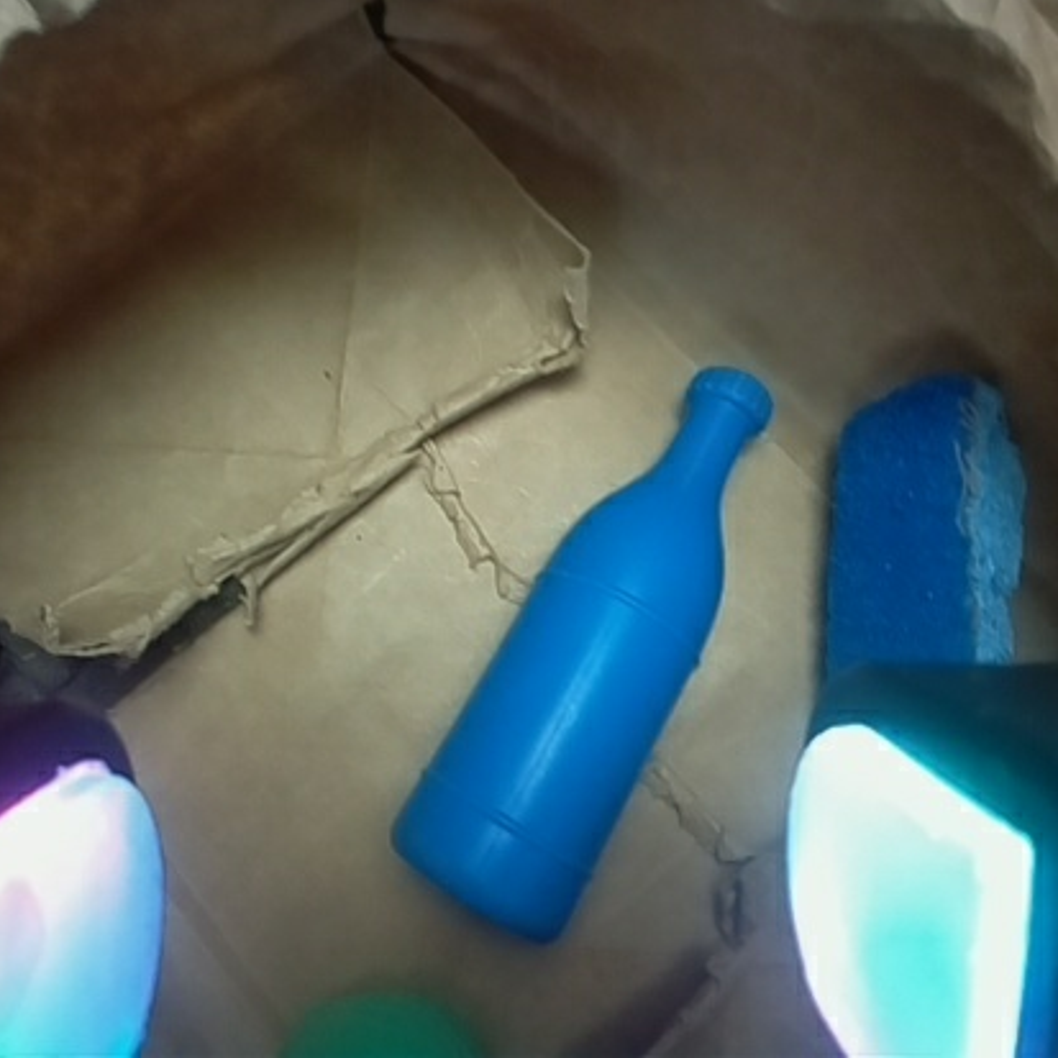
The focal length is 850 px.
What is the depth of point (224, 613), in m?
0.177
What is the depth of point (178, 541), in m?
0.178
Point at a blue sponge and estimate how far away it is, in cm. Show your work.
Position in the image: (926, 482)
Edges: (834, 523), (1021, 528)
Apparent span = sqrt((1021 - 834)^2 + (528 - 523)^2) = 187 px
Physical span ≈ 3.2 cm
Depth = focal length * physical span / apparent span = 850 * 3.2 / 187 = 14.5 cm
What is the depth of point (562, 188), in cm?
19.5
